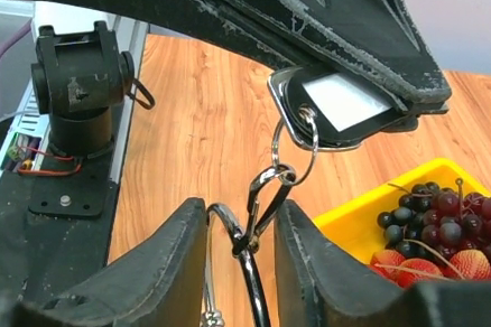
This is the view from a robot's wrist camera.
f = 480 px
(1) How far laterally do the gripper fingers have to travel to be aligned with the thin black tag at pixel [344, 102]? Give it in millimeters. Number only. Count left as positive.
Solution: -31
